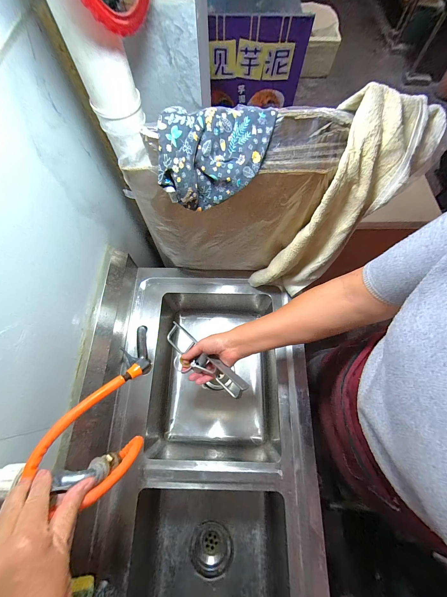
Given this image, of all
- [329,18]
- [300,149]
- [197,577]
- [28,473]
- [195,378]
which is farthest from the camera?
[329,18]

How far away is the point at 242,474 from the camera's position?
0.48 metres

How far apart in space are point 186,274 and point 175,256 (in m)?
0.10

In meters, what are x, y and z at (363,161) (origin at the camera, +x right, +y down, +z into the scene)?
(0.200, -0.197, 0.332)

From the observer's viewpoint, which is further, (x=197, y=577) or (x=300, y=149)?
(x=197, y=577)

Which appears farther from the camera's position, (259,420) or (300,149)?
(259,420)

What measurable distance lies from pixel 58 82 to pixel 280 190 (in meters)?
0.42

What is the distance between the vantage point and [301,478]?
1.591ft

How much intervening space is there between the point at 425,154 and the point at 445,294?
28.2 cm

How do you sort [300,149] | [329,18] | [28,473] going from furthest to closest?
[329,18], [300,149], [28,473]

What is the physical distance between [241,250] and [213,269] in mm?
129

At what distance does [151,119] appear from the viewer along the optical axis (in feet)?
1.56

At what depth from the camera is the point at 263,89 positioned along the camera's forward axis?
1.07 meters

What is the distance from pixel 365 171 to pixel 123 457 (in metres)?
0.56

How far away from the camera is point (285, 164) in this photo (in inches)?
13.41

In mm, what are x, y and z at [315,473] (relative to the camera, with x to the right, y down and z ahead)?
(192, 372, 486)

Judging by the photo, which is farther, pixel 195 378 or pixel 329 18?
pixel 329 18

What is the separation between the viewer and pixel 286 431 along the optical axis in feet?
1.70

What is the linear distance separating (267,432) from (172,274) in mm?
538

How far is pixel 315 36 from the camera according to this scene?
63.38 inches

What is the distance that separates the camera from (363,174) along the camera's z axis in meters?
0.34

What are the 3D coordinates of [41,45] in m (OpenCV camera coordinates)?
(-0.287, -0.397, 0.356)

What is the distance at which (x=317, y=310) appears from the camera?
369 mm
